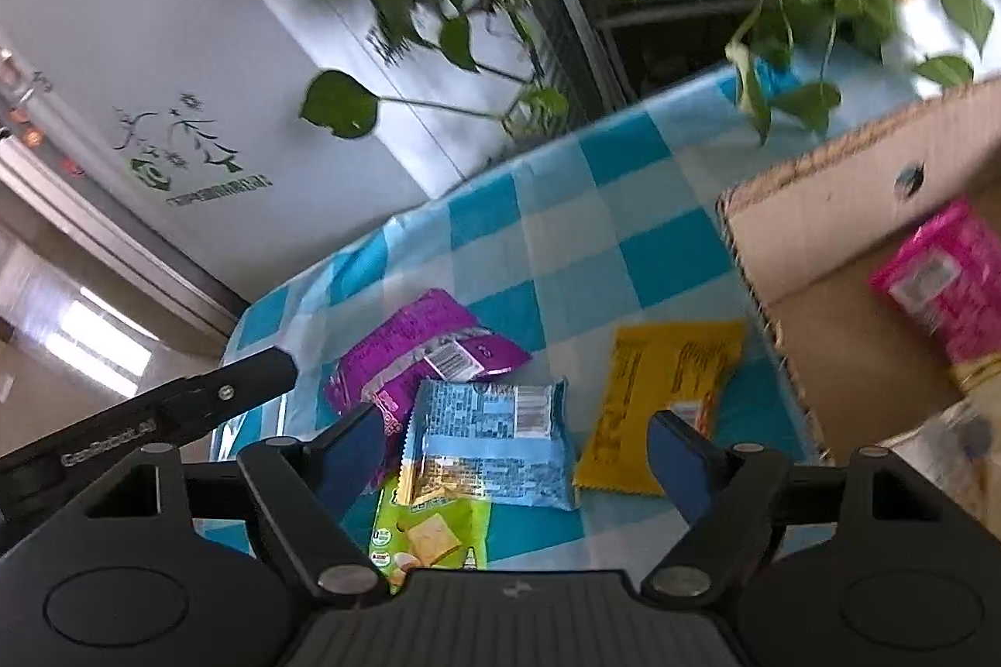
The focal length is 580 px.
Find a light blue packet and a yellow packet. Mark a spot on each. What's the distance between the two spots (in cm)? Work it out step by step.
Light blue packet: at (484, 442), depth: about 26.4 cm
Yellow packet: at (673, 365), depth: about 25.8 cm
Gap across the image: about 9.5 cm
Depth gap = 26.4 - 25.8 = 0.6 cm
Distance = sqrt(gap across the image^2 + depth gap^2) = sqrt(9.5^2 + 0.6^2) = 9.5 cm
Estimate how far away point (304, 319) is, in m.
0.43
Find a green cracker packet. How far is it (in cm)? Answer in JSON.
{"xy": [441, 533], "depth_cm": 25.9}
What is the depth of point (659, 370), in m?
0.26
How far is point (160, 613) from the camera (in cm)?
4.3
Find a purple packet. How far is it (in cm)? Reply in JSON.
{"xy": [432, 337], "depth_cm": 32.7}
